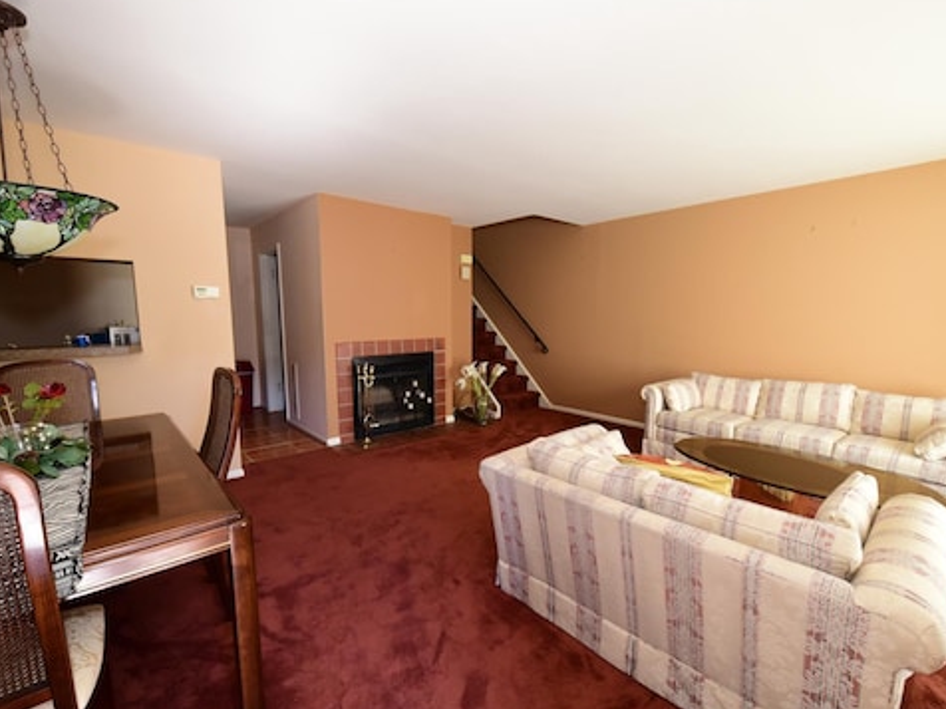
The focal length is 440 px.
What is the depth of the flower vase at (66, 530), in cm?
109.5
